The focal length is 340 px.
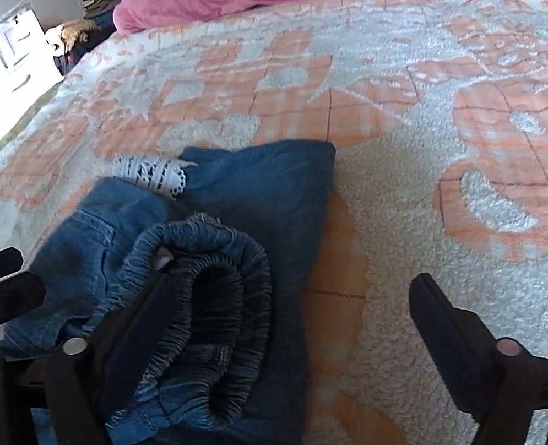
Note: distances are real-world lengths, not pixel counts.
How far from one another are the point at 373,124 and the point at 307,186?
94 millimetres

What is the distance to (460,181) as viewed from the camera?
0.178 m

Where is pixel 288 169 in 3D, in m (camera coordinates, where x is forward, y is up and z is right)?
(0.189, 0.030, 0.008)

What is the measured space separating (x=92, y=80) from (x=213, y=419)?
665mm

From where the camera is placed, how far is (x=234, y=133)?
28.0cm

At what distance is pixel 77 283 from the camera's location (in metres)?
0.162

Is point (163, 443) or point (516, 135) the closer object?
point (163, 443)

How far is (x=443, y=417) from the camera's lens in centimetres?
10.6

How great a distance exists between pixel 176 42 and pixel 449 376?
2.057 ft

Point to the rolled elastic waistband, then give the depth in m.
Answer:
(212, 310), 0.137 m

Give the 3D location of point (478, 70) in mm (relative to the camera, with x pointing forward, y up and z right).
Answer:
(241, 134, 184)

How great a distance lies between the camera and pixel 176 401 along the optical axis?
0.357 feet

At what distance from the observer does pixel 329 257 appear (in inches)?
7.01

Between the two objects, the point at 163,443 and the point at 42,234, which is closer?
the point at 163,443

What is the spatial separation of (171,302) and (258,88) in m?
0.273

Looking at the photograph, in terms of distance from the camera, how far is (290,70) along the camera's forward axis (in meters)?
0.331

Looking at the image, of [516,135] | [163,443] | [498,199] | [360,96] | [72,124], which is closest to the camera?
[163,443]

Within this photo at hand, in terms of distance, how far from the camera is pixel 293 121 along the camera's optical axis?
26.7 cm
